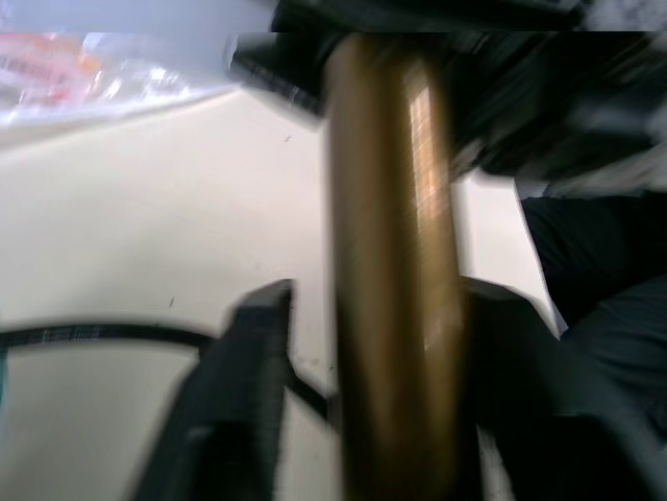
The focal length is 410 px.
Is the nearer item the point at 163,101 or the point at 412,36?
the point at 412,36

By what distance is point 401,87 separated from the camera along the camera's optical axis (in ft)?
0.240

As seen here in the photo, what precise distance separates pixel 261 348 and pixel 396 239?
0.093 feet

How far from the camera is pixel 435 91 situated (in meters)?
0.074

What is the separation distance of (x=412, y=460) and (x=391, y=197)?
0.042 meters

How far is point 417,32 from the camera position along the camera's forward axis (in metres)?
0.077

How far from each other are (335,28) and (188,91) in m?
0.466

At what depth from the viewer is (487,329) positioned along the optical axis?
0.224 feet

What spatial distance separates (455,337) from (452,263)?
1.2 cm

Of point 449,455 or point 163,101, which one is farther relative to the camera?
point 163,101

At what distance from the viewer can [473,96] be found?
0.278 ft

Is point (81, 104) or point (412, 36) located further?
point (81, 104)

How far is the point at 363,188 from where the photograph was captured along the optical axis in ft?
0.240

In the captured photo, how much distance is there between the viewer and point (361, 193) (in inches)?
2.89

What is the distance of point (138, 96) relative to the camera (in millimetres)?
449

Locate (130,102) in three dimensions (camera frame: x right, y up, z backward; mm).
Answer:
(-216, 155, -434)

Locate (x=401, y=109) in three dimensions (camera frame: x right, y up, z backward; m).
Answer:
(0.012, 0.025, -0.072)

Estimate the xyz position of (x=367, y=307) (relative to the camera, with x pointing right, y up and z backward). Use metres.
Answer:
(0.005, -0.010, -0.070)

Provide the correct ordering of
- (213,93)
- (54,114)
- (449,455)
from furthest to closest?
(213,93) → (54,114) → (449,455)

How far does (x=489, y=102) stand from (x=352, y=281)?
0.153 feet

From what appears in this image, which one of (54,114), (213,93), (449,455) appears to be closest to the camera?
(449,455)

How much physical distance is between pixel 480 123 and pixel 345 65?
0.100 feet

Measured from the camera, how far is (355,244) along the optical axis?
0.238 ft
